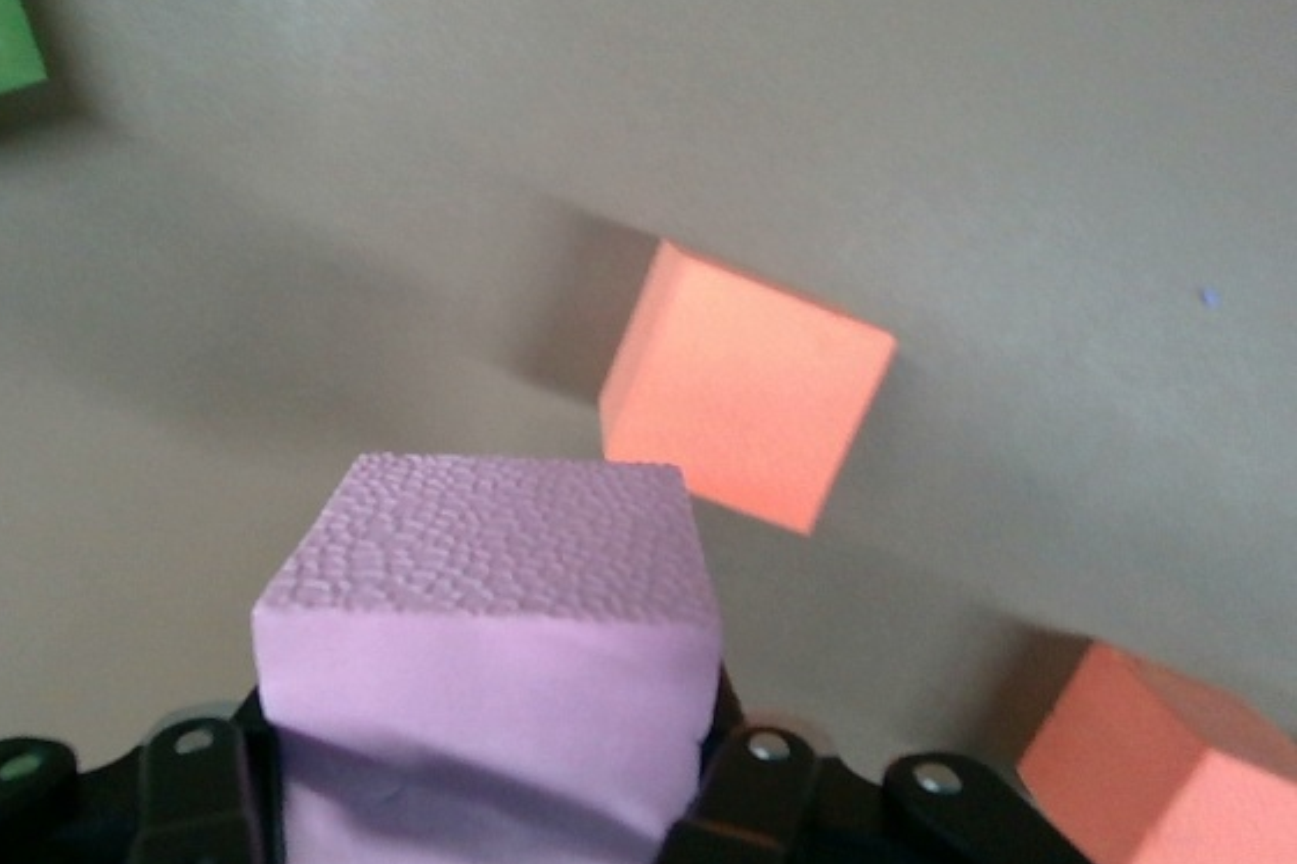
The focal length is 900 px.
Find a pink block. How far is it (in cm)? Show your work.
Location: (487, 638)
Opposite edges: (260, 674), (716, 674)
Apparent size = 716 - 260 = 456 px
Physical size ≈ 5.9 cm
Depth = focal length × physical size / apparent size = 900 × 5.9 / 456 = 11.6 cm
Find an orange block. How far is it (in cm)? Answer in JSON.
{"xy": [744, 385], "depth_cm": 23.9}
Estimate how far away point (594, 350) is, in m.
0.30
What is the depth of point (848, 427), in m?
0.24
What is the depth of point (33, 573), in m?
0.32
